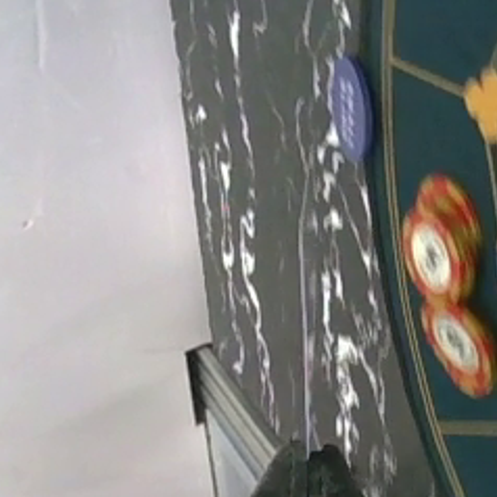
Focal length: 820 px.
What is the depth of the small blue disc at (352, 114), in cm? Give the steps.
Real size ≈ 4.4 cm
Opposite edges: (345, 57), (358, 158)
Size in pixels = √((358 - 345)² + (158 - 57)²) = 102 px
Distance from the camera = focal length · real size / size in pixels = 820 · 4.4 / 102 = 35.4 cm
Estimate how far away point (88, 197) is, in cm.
66.7
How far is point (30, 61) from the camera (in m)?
0.592
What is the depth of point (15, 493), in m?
0.795
